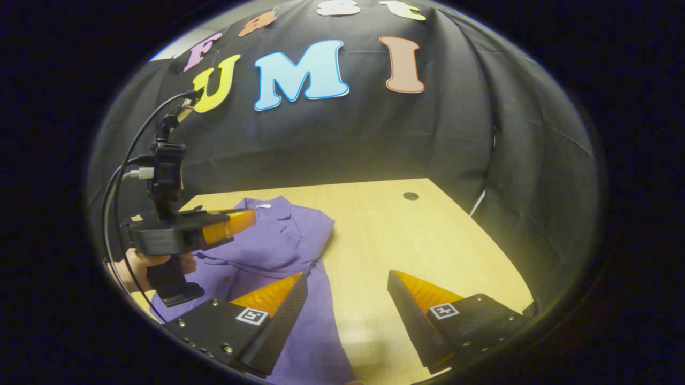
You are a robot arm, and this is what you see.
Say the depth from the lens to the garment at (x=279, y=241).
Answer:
around 0.364 meters
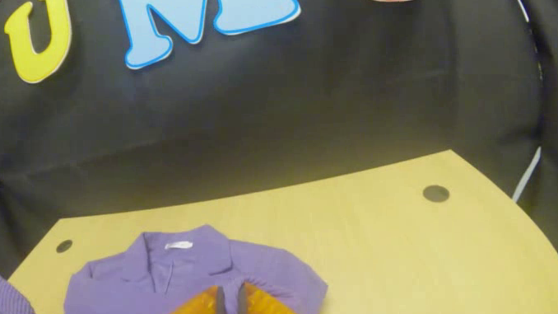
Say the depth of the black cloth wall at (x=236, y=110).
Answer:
around 0.490 meters
